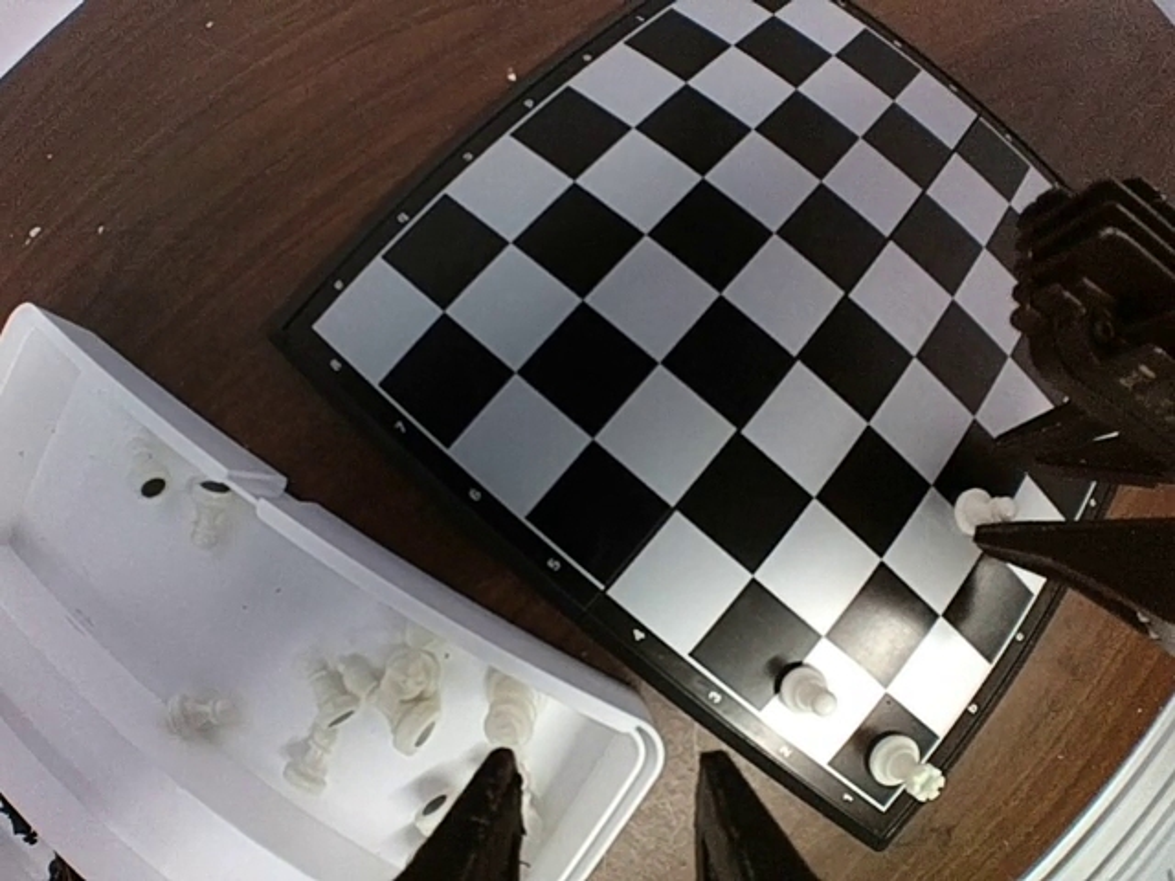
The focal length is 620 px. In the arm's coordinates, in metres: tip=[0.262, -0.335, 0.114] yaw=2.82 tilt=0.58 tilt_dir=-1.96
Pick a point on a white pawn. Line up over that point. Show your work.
White pawn: pixel (895, 760)
Going straight down, the gripper lands at: (599, 697)
Error right in the image: about 0.097 m
Error up in the image: about -0.032 m
Image right, in the arm's axes = (cos(yaw), sin(yaw)) = (cos(2.82), sin(2.82)) = (-0.949, 0.316)
Image up, in the arm's axes = (-sin(yaw), cos(yaw)) = (-0.316, -0.949)
Move = error right * image right + error up * image up = 0.097 * (-0.949, 0.316) + (-0.032) * (-0.316, -0.949) = (-0.082, 0.061) m
Goal = tip + move = (0.262, -0.335) + (-0.082, 0.061) = (0.180, -0.274) m
Distance to move = sqrt((-0.082)^2 + 0.061^2) = 0.102 m
Lined up before moving (within 0.02 m)? 0.102 >= 0.02, so no
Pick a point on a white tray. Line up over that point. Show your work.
White tray: pixel (123, 615)
Going straight down, the gripper lands at: (599, 697)
Error right in the image: about -0.183 m
Error up in the image: about 0.005 m
Image right, in the arm's axes = (cos(yaw), sin(yaw)) = (cos(2.82), sin(2.82)) = (-0.949, 0.316)
Image up, in the arm's axes = (-sin(yaw), cos(yaw)) = (-0.316, -0.949)
Move = error right * image right + error up * image up = -0.183 * (-0.949, 0.316) + 0.005 * (-0.316, -0.949) = (0.172, -0.063) m
Goal = tip + move = (0.262, -0.335) + (0.172, -0.063) = (0.434, -0.398) m
Distance to move = sqrt(0.172^2 + (-0.063)^2) = 0.183 m
Lined up before moving (within 0.02 m)? 0.183 >= 0.02, so no
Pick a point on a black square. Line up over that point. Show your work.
Black square: pixel (447, 248)
Going straight down, the gripper lands at: (599, 697)
Error right in the image: about -0.051 m
Error up in the image: about 0.136 m
Image right, in the arm's axes = (cos(yaw), sin(yaw)) = (cos(2.82), sin(2.82)) = (-0.949, 0.316)
Image up, in the arm's axes = (-sin(yaw), cos(yaw)) = (-0.316, -0.949)
Move = error right * image right + error up * image up = -0.051 * (-0.949, 0.316) + 0.136 * (-0.316, -0.949) = (0.005, -0.145) m
Goal = tip + move = (0.262, -0.335) + (0.005, -0.145) = (0.267, -0.480) m
Distance to move = sqrt(0.005^2 + (-0.145)^2) = 0.145 m
Lined up before moving (within 0.02 m)? 0.145 >= 0.02, so no
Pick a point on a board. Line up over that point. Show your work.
Board: pixel (680, 322)
Going straight down, the gripper lands at: (599, 697)
Error right in the image: about 0.025 m
Error up in the image: about 0.111 m
Image right, in the arm's axes = (cos(yaw), sin(yaw)) = (cos(2.82), sin(2.82)) = (-0.949, 0.316)
Image up, in the arm's axes = (-sin(yaw), cos(yaw)) = (-0.316, -0.949)
Move = error right * image right + error up * image up = 0.025 * (-0.949, 0.316) + 0.111 * (-0.316, -0.949) = (-0.059, -0.097) m
Goal = tip + move = (0.262, -0.335) + (-0.059, -0.097) = (0.203, -0.432) m
Distance to move = sqrt((-0.059)^2 + (-0.097)^2) = 0.114 m
Lined up before moving (within 0.02 m)? 0.114 >= 0.02, so no
